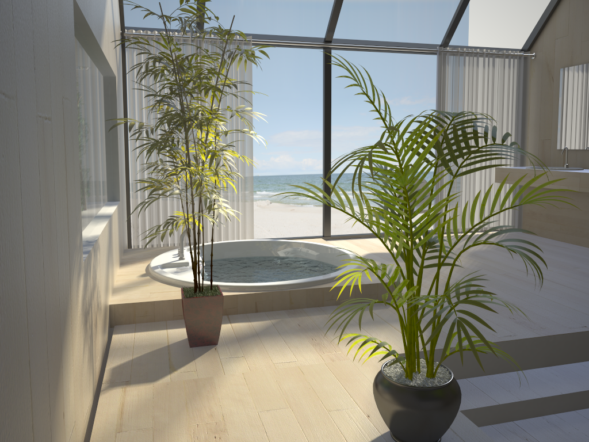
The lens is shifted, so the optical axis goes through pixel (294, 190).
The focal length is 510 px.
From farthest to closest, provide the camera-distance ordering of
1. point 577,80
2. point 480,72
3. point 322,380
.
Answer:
point 480,72 → point 577,80 → point 322,380

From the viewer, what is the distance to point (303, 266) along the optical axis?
4.26 meters

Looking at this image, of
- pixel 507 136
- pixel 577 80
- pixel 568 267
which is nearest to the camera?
pixel 507 136

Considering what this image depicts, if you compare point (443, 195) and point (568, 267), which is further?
point (443, 195)

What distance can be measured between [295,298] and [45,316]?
6.82 ft

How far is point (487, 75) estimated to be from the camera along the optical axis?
227 inches

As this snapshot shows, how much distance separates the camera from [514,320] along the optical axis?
9.75ft

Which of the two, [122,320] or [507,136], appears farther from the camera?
[122,320]

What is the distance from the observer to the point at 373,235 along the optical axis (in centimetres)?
568

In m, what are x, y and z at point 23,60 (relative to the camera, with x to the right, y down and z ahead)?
(-0.58, -0.28, 1.08)

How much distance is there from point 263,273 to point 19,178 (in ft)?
10.1

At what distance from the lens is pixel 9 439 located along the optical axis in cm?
91

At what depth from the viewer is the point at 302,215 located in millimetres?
16056

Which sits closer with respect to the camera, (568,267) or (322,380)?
(322,380)

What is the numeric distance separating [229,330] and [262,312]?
1.11 ft

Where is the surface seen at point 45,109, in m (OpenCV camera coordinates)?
(-0.63, -0.21, 1.30)

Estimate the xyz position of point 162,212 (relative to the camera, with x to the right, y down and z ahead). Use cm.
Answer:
(-129, 21, 498)

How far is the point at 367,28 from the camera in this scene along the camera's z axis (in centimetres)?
1567

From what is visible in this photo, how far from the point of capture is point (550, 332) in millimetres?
2786

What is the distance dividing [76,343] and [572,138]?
5.31 metres

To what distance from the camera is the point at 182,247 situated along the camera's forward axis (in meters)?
3.88

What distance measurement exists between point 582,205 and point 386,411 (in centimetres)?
435

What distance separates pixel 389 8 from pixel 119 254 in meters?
13.9
